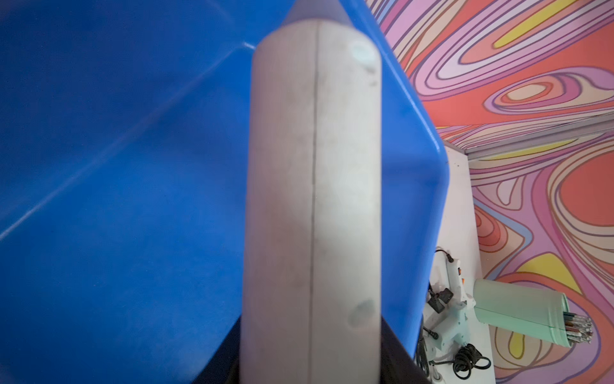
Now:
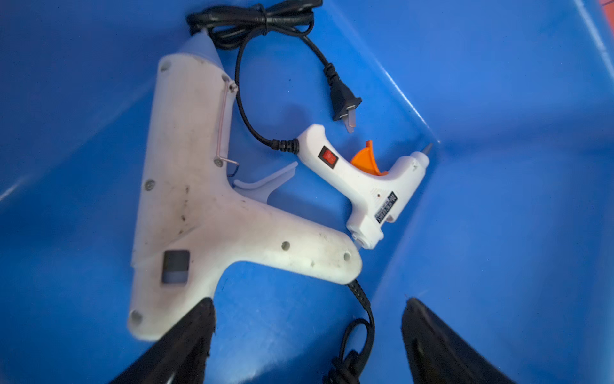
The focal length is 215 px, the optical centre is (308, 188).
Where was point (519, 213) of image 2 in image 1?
[392, 230]
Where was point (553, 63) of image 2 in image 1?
[408, 140]
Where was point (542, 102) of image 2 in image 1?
[407, 161]
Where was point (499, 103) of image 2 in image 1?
[385, 158]
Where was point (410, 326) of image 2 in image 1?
on the gripper
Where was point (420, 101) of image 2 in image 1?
hidden
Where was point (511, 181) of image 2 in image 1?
[391, 209]
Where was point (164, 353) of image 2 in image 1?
on the gripper
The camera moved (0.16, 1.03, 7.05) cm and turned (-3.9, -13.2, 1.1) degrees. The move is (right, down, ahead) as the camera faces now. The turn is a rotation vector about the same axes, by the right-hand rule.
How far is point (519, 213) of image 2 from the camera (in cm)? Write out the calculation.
Match in image 1: (392, 230)
Lens distortion: small
Corrected for the turn = (392, 230) rotated by (3.9, 13.2, -1.1) degrees = (455, 217)
Disparity in x = 455 - 519 = -64 px
Pixels from centre = 455 - 308 = 147 px
Depth = (focal length * move right - pixels from centre * move ahead) / disparity = (215 * 0.16 - 147 * 7.05) / (-64) = (34.4 - 1036.35) / (-64) = -1001.95 / (-64) = 15.7 cm
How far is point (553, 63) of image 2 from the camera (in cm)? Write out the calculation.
Match in image 1: (408, 140)
Lens distortion: small, but non-square pixels can throw off triangulation
Depth by eye ~ 15.5 cm
